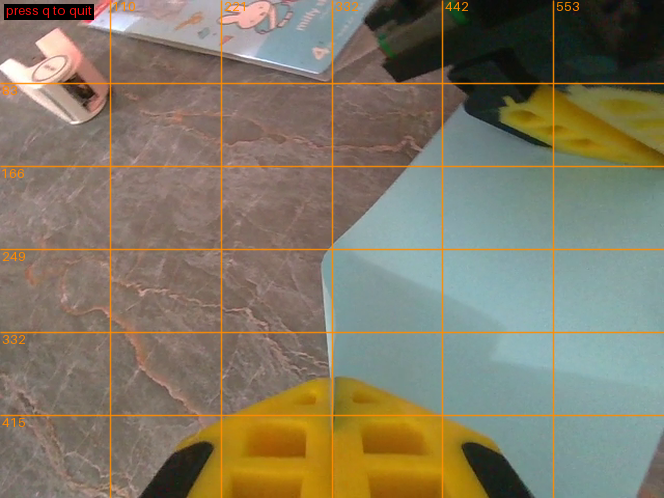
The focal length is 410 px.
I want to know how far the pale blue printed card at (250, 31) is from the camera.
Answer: 21.7 cm.
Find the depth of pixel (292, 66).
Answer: 19.7 cm.
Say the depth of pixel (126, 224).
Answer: 18.3 cm.
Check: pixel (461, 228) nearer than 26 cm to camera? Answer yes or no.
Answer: Yes.
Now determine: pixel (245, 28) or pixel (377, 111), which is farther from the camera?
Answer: Pixel (245, 28).
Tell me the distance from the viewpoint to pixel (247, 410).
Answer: 7.4 cm.
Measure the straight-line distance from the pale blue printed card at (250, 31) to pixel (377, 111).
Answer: 9.6 cm.
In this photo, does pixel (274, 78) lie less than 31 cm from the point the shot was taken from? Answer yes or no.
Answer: Yes.
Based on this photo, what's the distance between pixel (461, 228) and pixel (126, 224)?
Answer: 14.5 cm.
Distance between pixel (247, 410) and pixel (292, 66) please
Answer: 17.0 cm.
